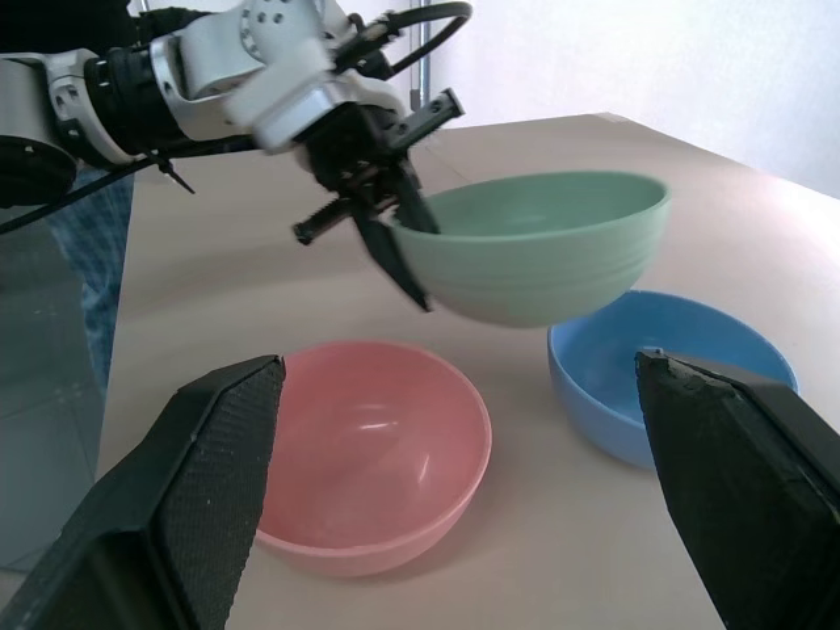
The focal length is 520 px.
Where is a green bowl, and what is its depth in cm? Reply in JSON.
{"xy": [534, 250], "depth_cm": 20.4}
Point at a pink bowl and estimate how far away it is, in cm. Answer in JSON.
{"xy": [381, 458], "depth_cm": 29.4}
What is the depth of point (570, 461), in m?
0.292
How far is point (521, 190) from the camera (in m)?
0.327
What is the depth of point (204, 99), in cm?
28.1
